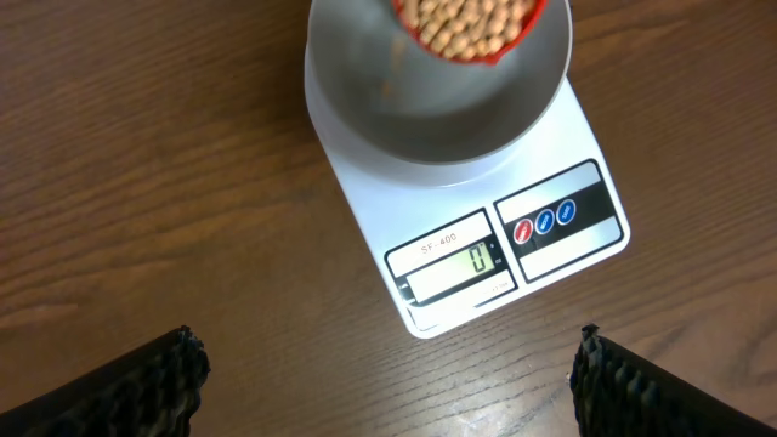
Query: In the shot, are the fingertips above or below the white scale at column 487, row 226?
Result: Below
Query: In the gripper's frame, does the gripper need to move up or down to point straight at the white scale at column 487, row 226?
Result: Down
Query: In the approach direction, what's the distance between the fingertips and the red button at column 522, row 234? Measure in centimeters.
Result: 14.2 cm
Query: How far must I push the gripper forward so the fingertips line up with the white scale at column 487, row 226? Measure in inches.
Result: 5.6 in
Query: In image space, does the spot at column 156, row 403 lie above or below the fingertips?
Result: Below
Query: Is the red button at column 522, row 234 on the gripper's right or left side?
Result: Right
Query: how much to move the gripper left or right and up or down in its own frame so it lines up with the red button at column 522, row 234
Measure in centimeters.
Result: 8.1 cm to the right / 4.3 cm down
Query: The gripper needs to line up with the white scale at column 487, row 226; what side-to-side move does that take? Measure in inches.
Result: 2.3 in to the right
